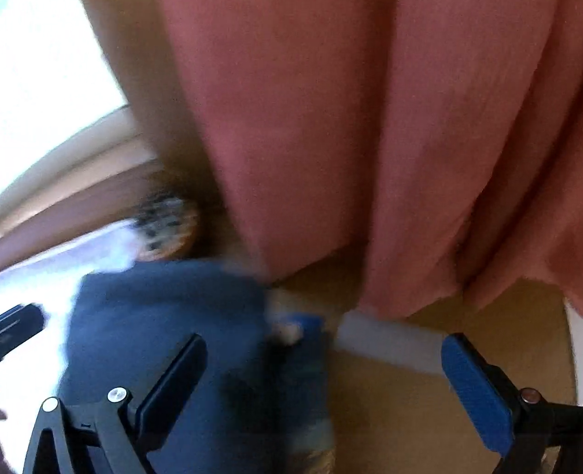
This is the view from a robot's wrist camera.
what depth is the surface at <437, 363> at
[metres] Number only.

0.203

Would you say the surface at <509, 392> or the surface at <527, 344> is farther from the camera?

surface at <527, 344>

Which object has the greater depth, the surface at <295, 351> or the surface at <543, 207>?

surface at <295, 351>

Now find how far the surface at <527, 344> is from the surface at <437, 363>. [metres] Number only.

0.102

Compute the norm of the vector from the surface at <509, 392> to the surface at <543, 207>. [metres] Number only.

0.125

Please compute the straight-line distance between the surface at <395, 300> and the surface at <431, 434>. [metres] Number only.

0.123

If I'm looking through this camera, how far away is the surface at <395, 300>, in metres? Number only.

0.206

